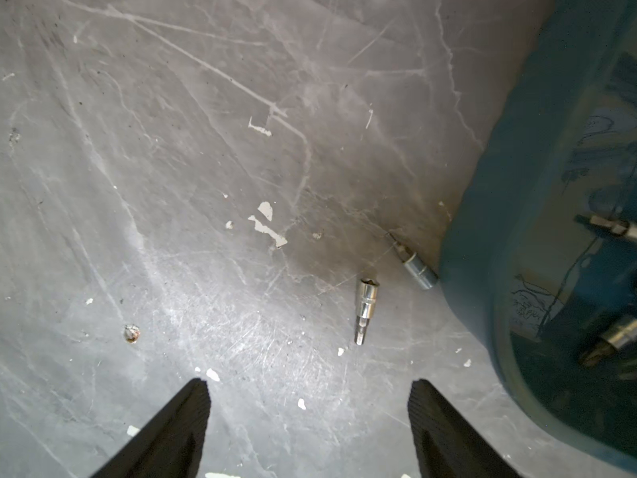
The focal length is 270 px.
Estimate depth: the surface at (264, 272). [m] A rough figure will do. 0.15 m
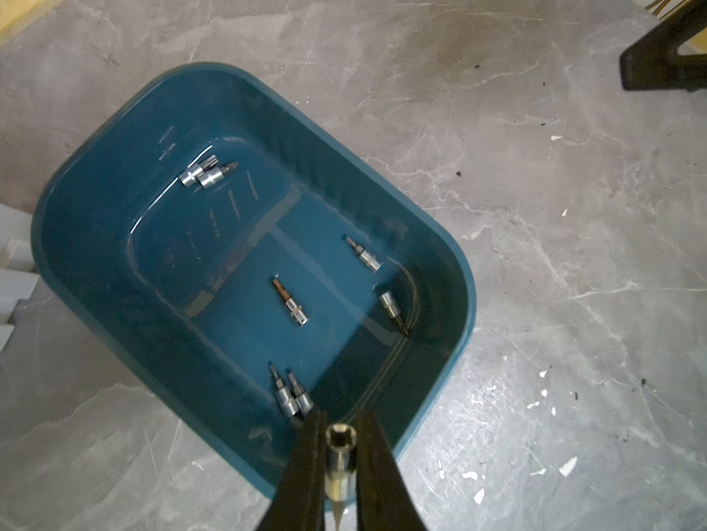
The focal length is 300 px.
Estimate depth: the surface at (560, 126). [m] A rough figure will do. 0.28 m
